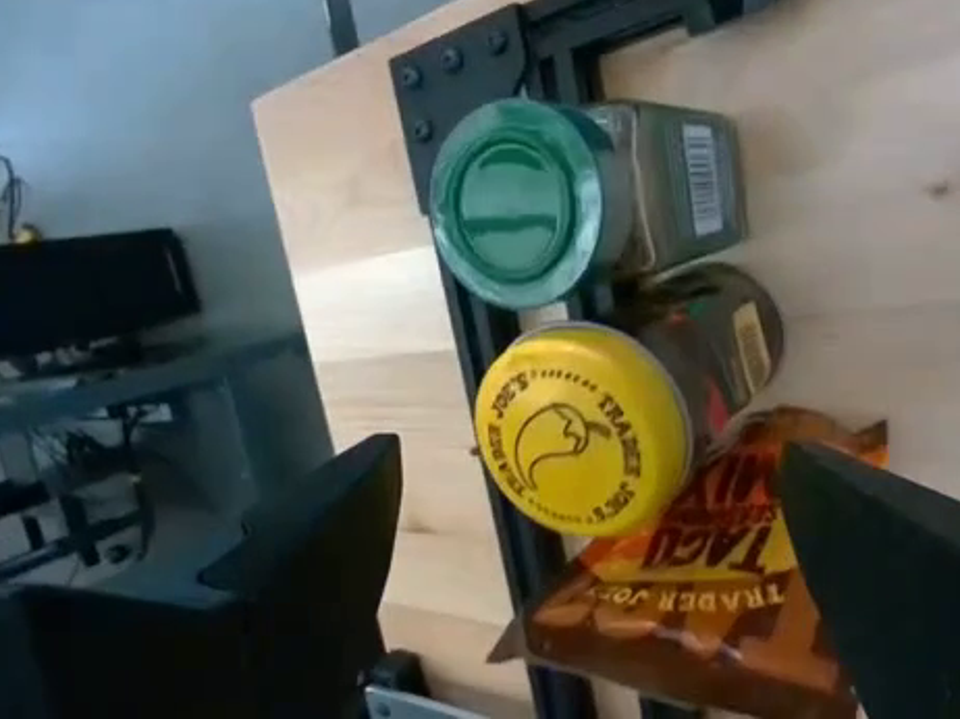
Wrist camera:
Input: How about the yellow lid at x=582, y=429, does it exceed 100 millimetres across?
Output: No.
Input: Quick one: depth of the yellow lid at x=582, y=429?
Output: I'd say 14.2 centimetres.
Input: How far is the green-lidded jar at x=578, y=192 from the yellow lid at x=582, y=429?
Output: Around 4.9 centimetres.
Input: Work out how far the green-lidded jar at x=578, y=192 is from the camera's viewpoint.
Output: 13.6 centimetres from the camera.
